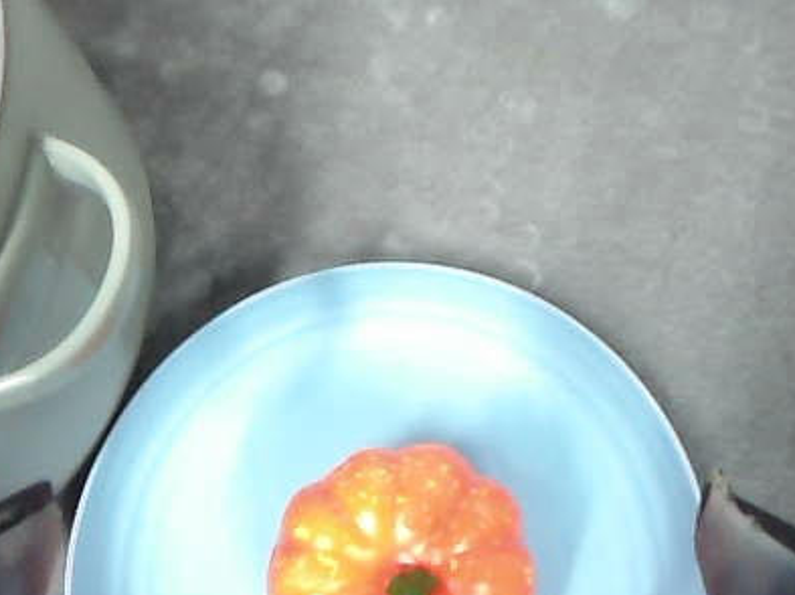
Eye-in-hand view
In the gripper's forward direction, the gap from the tips to the blue plate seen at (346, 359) measures 18.6 cm.
Laterally, the blue plate lies away from the gripper tips by 1.2 cm left.
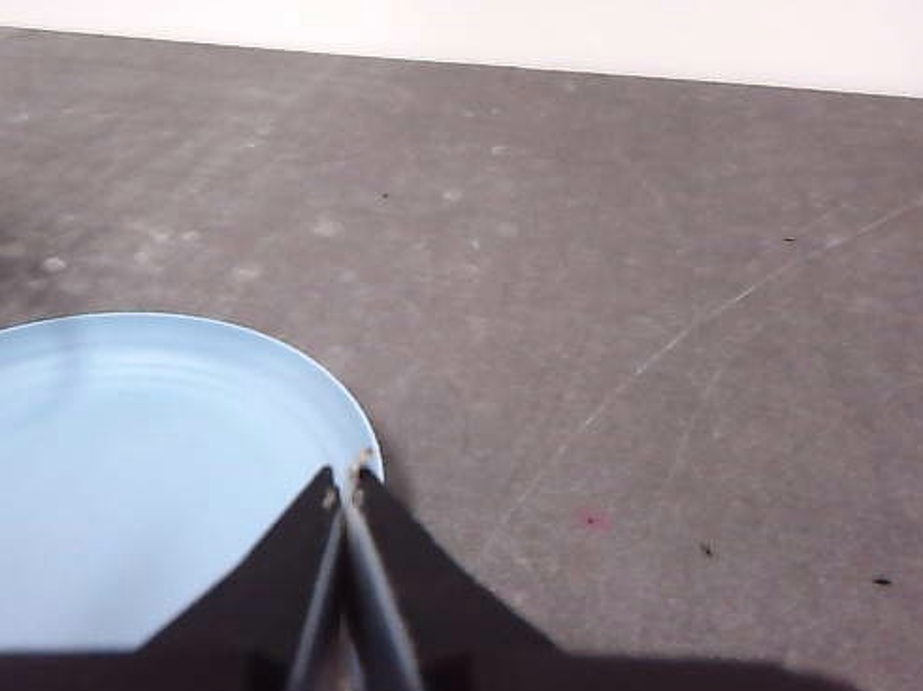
In the gripper's forward direction, the gap from the tips to the blue plate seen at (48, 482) measures 14.8 cm.
Laterally, the blue plate lies away from the gripper tips by 10.6 cm left.
